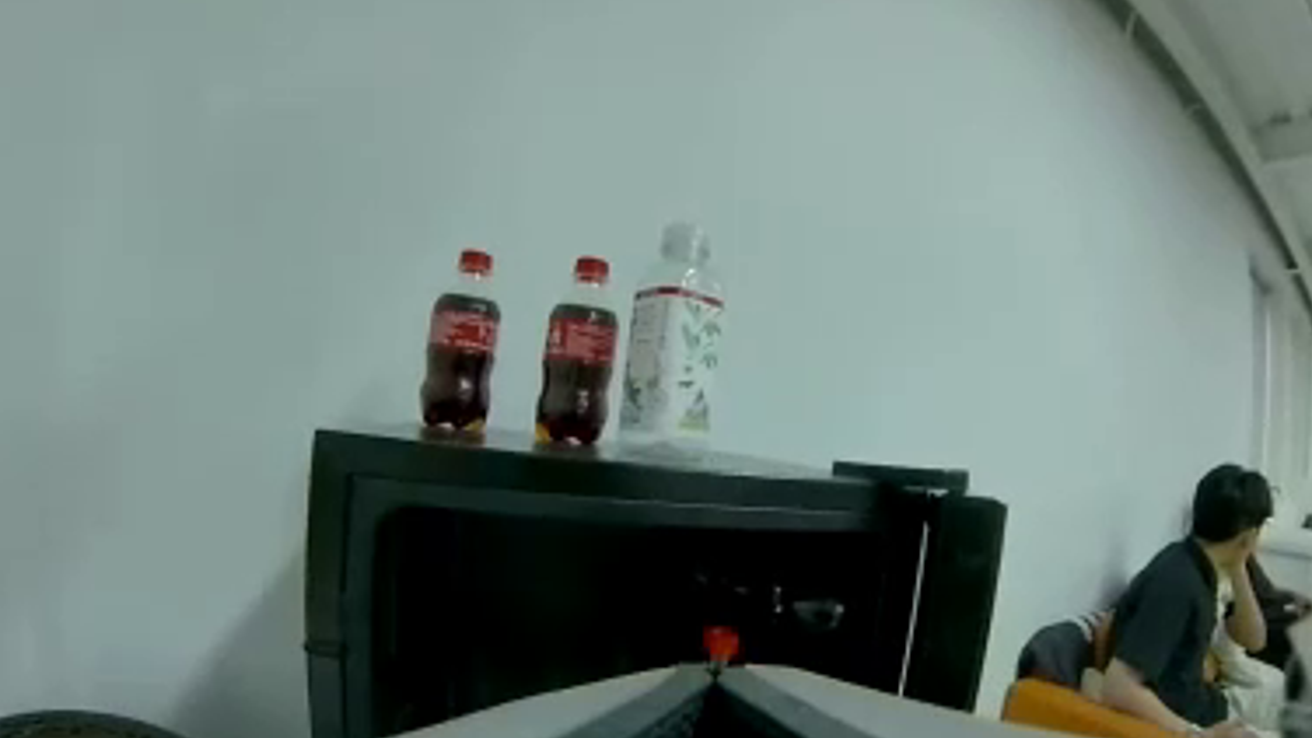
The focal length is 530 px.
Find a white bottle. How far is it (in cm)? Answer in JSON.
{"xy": [676, 334], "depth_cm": 38.0}
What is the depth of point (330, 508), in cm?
22.5
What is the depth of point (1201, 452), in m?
1.712
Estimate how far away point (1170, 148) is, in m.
1.583
